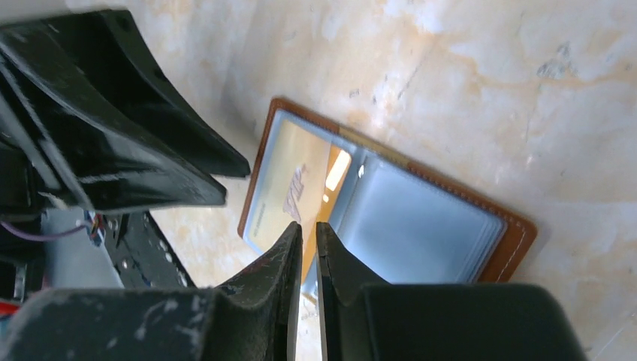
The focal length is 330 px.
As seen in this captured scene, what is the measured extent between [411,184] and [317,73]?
86mm

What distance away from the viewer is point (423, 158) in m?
0.150

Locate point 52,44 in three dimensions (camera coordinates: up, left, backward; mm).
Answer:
(66, 128, -154)

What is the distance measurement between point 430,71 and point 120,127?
0.513ft

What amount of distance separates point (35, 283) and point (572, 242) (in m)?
0.919

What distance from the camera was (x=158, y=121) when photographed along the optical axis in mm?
200

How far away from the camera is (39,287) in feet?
2.313

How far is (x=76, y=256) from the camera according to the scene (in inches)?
21.42

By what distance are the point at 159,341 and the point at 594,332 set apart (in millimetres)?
146

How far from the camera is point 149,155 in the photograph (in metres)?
0.178

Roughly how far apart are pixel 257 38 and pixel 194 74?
84 mm

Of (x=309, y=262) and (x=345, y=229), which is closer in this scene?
(x=345, y=229)

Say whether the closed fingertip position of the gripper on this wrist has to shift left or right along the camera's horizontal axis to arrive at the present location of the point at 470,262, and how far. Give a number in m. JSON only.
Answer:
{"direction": "right", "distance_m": 0.069}

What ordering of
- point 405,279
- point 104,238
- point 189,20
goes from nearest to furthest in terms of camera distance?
point 405,279
point 189,20
point 104,238

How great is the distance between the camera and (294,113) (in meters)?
0.201

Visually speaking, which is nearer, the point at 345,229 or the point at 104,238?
the point at 345,229

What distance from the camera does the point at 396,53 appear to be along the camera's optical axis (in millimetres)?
155

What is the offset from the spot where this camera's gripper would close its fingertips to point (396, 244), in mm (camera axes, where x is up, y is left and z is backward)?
(-9, -42, -9)

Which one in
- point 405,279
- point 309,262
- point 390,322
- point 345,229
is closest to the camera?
point 390,322

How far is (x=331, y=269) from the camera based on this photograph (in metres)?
0.090

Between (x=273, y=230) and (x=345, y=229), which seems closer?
(x=345, y=229)

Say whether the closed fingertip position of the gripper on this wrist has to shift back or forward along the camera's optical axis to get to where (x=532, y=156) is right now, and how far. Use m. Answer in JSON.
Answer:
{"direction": "back", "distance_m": 0.027}

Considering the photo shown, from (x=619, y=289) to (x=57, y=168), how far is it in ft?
0.862

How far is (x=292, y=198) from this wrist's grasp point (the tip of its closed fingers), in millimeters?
57

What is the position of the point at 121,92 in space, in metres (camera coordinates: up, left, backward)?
(0.055, 0.121, -0.196)

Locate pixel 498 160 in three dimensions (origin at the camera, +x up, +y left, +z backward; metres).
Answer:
(0.009, -0.072, -0.130)

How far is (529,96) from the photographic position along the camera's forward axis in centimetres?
12.2
